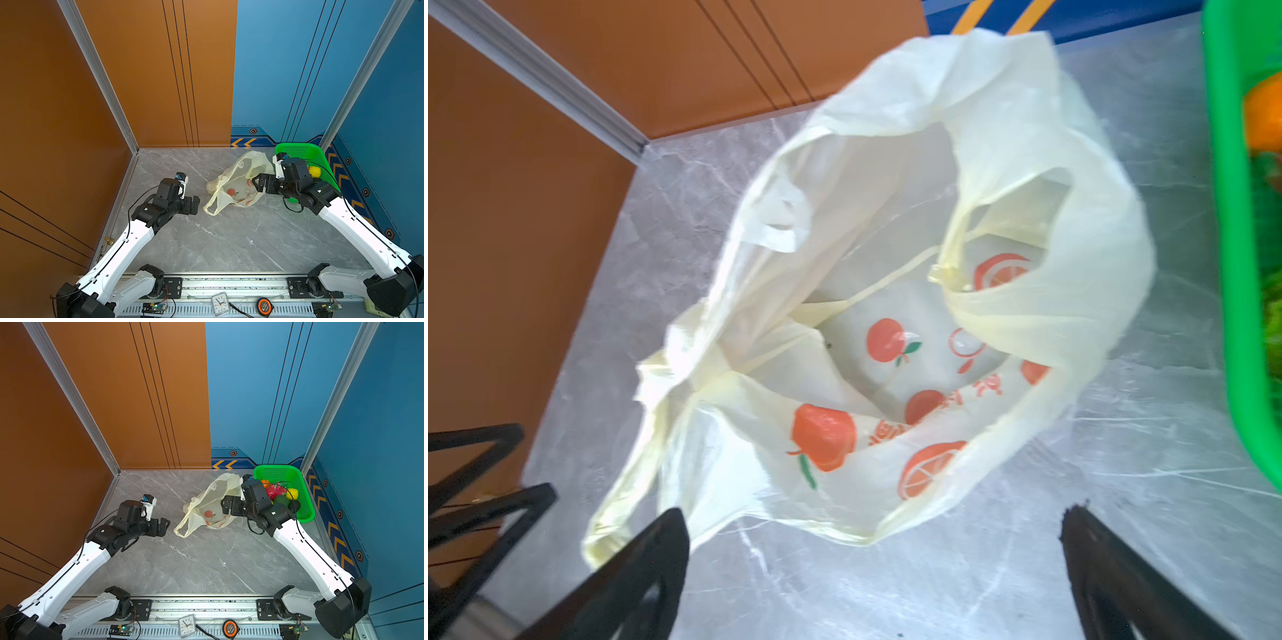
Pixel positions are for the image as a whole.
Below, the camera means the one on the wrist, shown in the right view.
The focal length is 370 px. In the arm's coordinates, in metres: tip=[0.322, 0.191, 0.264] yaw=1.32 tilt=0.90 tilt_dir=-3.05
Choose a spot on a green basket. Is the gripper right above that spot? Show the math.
Green basket: pixel (1235, 270)
Going straight down, the gripper lands at: (969, 492)
Error right in the picture ~ 0.157 m
Error up in the picture ~ 0.108 m
Picture right, in the arm's axes = (cos(yaw), sin(yaw)) = (cos(1.32), sin(1.32)) = (0.248, 0.969)
Picture up, in the arm's axes = (-sin(yaw), cos(yaw)) = (-0.969, 0.248)
Move = error right * picture right + error up * picture up = 0.157 * (0.248, 0.969) + 0.108 * (-0.969, 0.248) = (-0.066, 0.179) m
Goal = tip + move = (0.322, 0.191) + (-0.066, 0.179) = (0.256, 0.370) m
Length of the move = sqrt((-0.066)**2 + 0.179**2) = 0.191 m
Lined up (within 0.02 m)? 0.191 >= 0.02, so no
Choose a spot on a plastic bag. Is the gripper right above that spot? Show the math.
Plastic bag: pixel (906, 270)
Going straight down, the gripper lands at: (969, 492)
Error right in the picture ~ -0.069 m
Error up in the picture ~ 0.200 m
Picture right, in the arm's axes = (cos(yaw), sin(yaw)) = (cos(1.32), sin(1.32)) = (0.248, 0.969)
Picture up, in the arm's axes = (-sin(yaw), cos(yaw)) = (-0.969, 0.248)
Move = error right * picture right + error up * picture up = -0.069 * (0.248, 0.969) + 0.200 * (-0.969, 0.248) = (-0.211, -0.017) m
Goal = tip + move = (0.322, 0.191) + (-0.211, -0.017) = (0.111, 0.174) m
Length of the move = sqrt((-0.211)**2 + (-0.017)**2) = 0.212 m
Lined up (within 0.02 m)? 0.212 >= 0.02, so no
